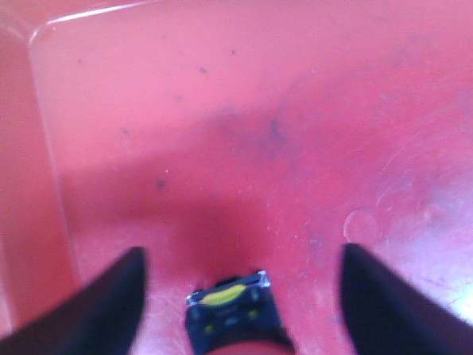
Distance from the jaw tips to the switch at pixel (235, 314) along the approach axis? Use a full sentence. The remaining forward travel before the fingers are even with the switch at pixel (235, 314) is 1.9 centimetres.
